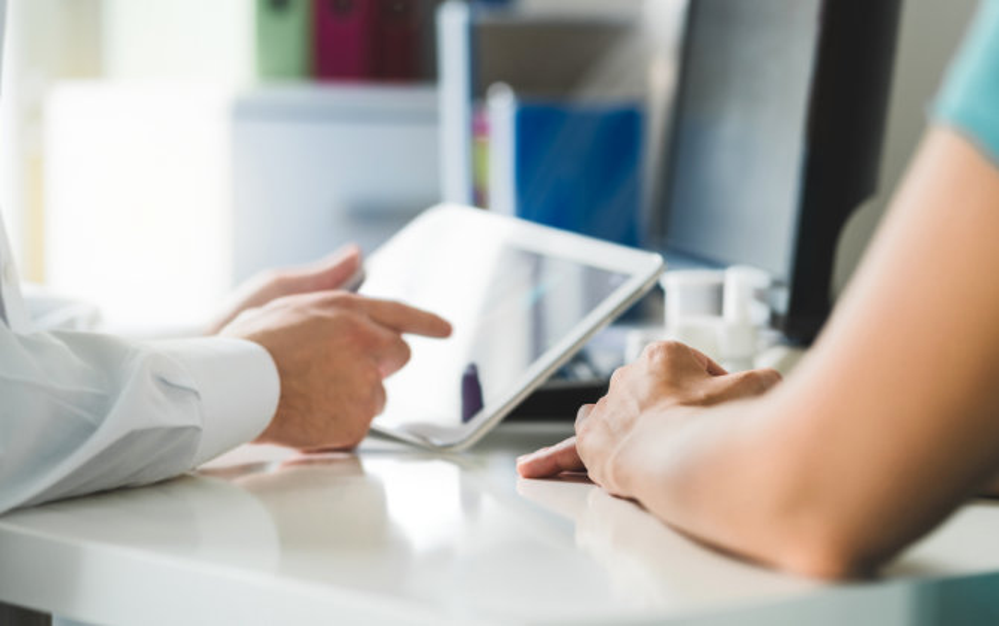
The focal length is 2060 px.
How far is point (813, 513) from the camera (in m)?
1.08
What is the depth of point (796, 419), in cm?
107.6
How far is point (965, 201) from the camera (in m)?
1.01
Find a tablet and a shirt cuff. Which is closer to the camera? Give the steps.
Tablet: pixel (494, 315), depth: about 157.3 cm
Shirt cuff: pixel (227, 389), depth: about 142.4 cm
Comparison: 142.4 < 157.3
Answer: shirt cuff
